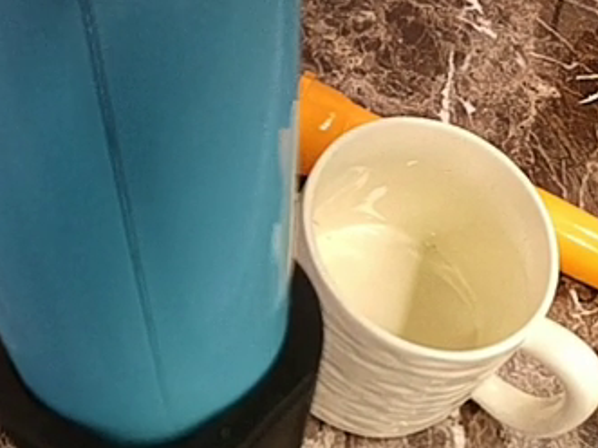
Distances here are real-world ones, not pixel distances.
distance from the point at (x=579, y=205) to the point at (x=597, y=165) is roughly 3.7 centimeters
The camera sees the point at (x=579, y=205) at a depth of 32.1 centimeters.
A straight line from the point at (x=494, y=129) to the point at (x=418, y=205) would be 11.0 centimeters long.
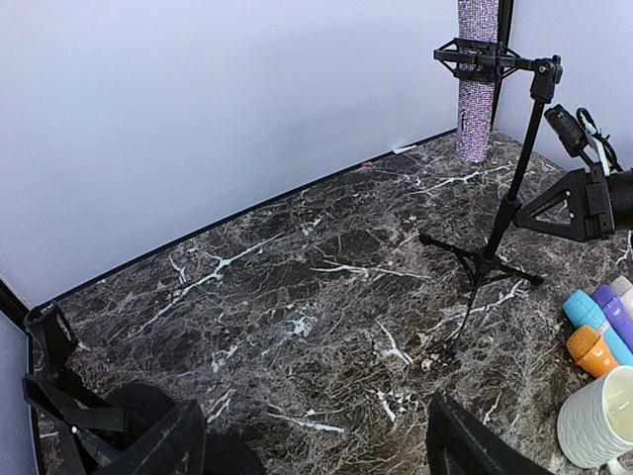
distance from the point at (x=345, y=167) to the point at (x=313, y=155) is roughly 9.2 centimeters
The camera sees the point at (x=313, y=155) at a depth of 62.2 centimeters.
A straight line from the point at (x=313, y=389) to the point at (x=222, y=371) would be 11.0 centimeters long.
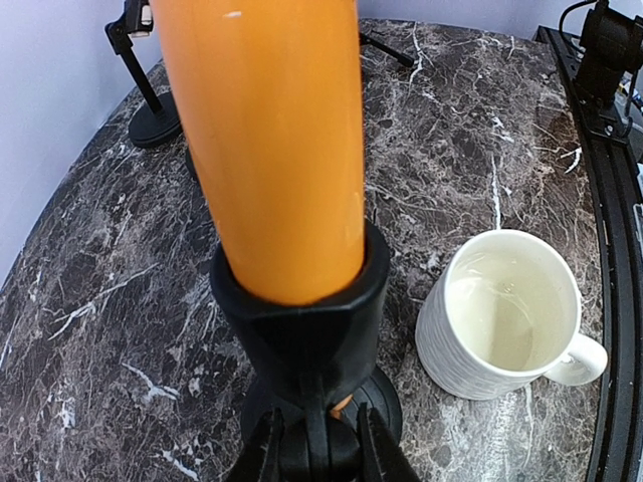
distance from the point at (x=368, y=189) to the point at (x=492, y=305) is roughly 15.7 centimeters
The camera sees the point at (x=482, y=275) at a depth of 24.7 centimeters.
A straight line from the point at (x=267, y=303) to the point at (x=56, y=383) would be 35.8 centimeters long.
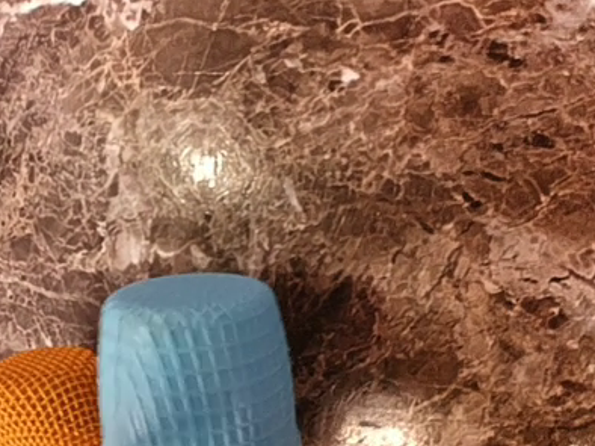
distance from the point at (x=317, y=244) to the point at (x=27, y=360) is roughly 8.4 centimeters
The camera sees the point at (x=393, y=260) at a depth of 11.7 centimeters.
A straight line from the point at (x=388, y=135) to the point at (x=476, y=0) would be 3.7 centimeters long.
